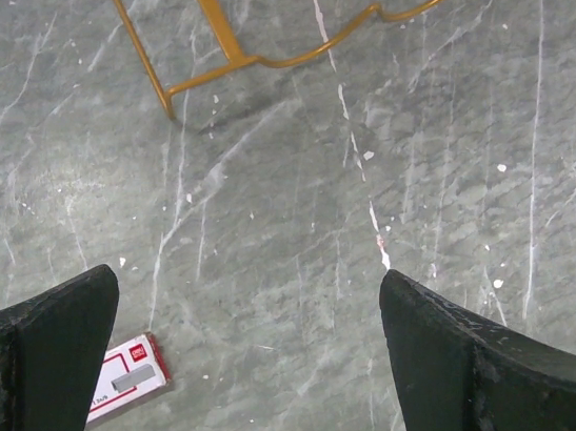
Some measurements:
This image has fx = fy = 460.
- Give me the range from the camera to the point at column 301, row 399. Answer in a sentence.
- The estimated depth of the point at column 301, row 399 from the camera is 32.2 cm.
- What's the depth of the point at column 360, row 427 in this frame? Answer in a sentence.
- The photo places the point at column 360, row 427 at a depth of 32.3 cm.
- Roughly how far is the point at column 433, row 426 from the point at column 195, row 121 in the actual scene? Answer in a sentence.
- From the point at column 433, row 426 to the point at column 195, row 121 it is 29.5 cm.
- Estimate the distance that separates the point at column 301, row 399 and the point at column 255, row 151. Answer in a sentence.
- The actual distance between the point at column 301, row 399 and the point at column 255, row 151 is close to 18.6 cm.
